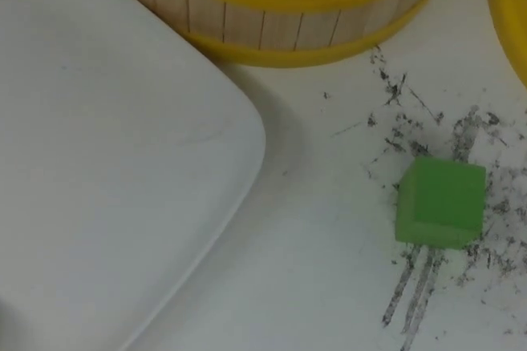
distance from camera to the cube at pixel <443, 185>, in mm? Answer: approximately 349 millimeters
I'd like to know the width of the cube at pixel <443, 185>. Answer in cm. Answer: approximately 4.3 centimeters
